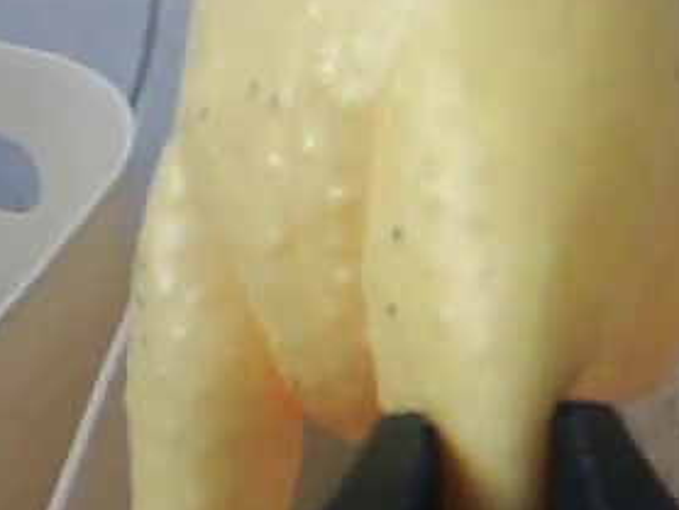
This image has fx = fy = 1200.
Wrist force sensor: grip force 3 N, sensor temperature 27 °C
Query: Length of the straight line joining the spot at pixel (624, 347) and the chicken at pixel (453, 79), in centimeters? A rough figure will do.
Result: 3 centimeters
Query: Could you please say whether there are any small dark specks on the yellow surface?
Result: Yes, there are several.
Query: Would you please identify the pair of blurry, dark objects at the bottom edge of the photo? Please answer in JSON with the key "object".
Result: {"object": "gripper fingers"}
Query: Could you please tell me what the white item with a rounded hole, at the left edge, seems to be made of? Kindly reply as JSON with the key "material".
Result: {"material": "plastic"}
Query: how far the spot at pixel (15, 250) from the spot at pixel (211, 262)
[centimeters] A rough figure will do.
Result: 22 centimeters
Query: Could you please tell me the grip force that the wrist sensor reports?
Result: The reported grip force is 3 N.
